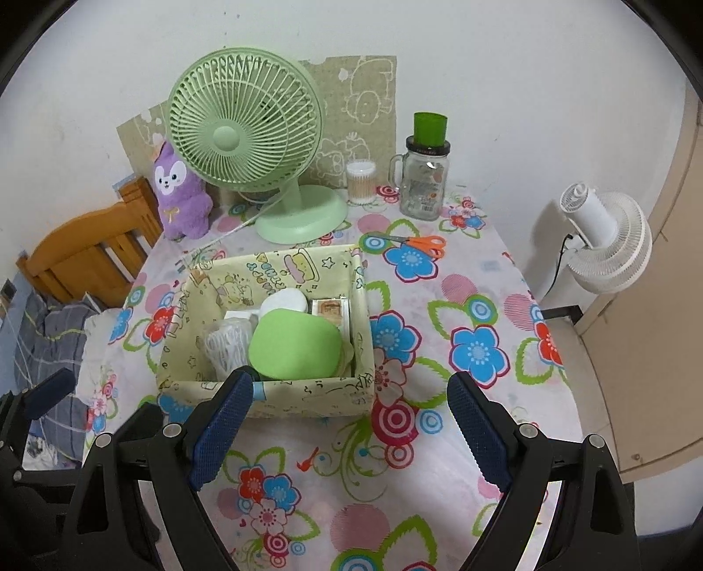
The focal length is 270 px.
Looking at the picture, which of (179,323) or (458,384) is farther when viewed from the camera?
(179,323)

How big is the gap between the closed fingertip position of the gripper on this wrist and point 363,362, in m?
0.072

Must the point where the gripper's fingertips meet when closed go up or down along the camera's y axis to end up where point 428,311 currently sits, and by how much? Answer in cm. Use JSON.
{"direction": "up", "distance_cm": 2.3}

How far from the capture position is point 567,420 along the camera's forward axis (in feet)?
0.741

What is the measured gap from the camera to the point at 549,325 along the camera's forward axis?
1096 millimetres

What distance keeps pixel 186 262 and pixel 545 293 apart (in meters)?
0.892

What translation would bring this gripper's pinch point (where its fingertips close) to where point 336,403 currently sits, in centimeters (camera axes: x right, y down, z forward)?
(-1.2, 5.0, 8.8)

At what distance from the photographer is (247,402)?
0.104 meters

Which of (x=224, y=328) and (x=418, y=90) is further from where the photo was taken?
(x=418, y=90)

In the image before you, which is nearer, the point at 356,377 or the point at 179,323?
the point at 356,377

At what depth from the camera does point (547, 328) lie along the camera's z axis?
0.306 m

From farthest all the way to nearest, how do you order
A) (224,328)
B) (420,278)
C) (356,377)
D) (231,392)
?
(420,278) > (224,328) > (356,377) > (231,392)

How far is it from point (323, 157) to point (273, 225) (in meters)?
0.184

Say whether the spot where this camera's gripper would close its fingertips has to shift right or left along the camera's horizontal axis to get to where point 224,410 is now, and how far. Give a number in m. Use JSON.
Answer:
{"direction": "left", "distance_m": 0.046}

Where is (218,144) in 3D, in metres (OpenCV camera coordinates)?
(-0.154, -0.185, 0.253)

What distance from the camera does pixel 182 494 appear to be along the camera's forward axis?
0.144ft

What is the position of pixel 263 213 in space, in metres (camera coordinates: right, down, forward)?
(-0.160, -0.162, 0.467)

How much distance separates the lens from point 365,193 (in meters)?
0.480

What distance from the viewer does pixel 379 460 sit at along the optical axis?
9.26 inches

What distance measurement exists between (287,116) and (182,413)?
36.9 cm

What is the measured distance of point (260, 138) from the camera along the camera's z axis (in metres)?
0.257

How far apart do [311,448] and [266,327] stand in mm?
133

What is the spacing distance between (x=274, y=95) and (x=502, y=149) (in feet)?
1.672

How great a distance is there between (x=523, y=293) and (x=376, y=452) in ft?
0.994

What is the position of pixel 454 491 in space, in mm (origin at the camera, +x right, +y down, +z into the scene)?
(104, 189, 205)

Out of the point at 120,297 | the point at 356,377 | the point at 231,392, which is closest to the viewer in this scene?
the point at 231,392

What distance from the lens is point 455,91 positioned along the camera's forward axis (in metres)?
0.376
